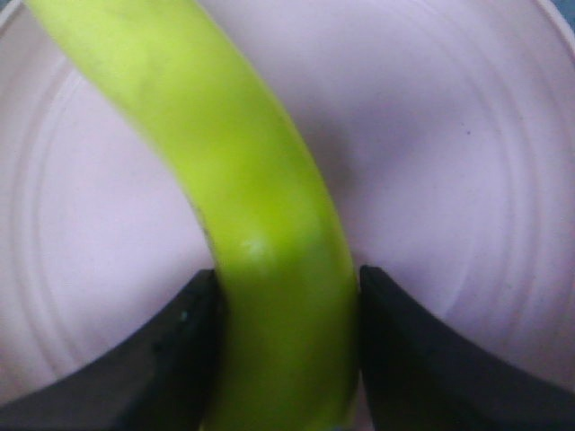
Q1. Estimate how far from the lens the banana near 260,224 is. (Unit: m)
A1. about 0.101 metres

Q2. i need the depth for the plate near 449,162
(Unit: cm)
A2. about 13.8 centimetres

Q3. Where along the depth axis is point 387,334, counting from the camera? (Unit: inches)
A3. about 3.6 inches

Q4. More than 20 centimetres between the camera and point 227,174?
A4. no

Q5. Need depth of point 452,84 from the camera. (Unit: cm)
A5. about 14.0 centimetres

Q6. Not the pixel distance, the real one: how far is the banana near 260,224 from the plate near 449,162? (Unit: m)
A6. about 0.069 metres

